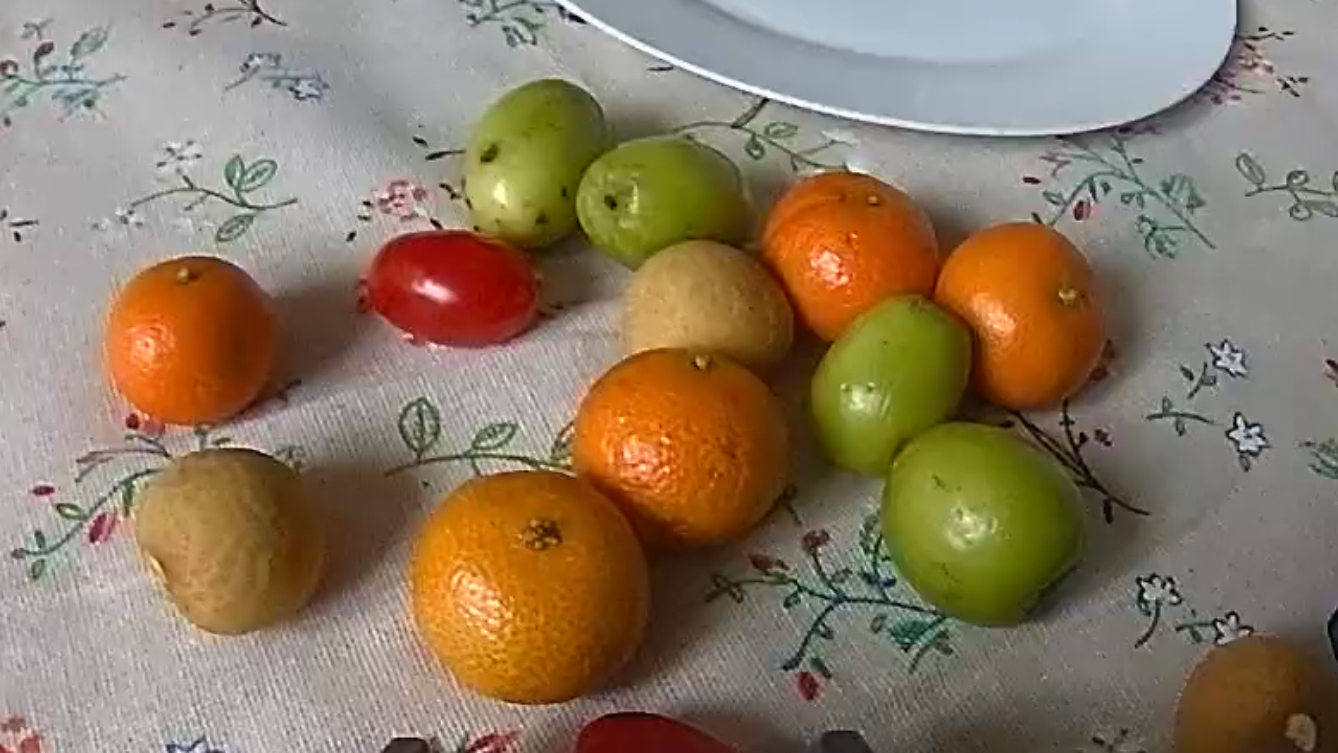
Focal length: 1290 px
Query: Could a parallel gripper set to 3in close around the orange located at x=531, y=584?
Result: Yep.
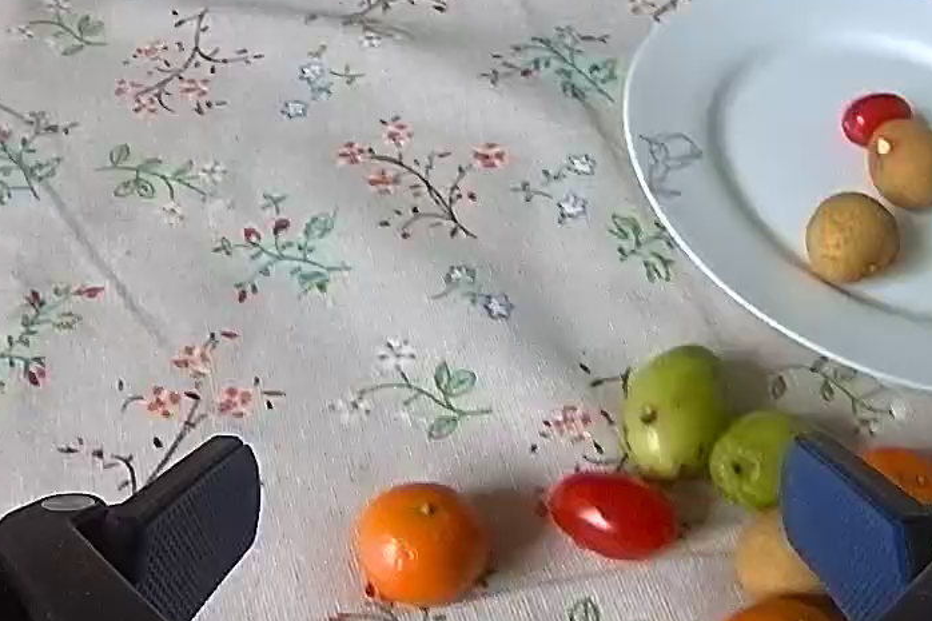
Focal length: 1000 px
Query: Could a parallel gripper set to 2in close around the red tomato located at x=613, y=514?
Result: Yep.
